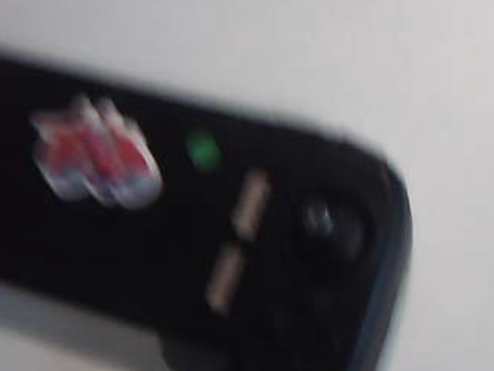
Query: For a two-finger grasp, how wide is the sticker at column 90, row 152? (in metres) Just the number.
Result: 0.036
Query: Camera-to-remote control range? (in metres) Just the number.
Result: 0.212
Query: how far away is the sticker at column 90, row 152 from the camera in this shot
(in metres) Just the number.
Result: 0.229
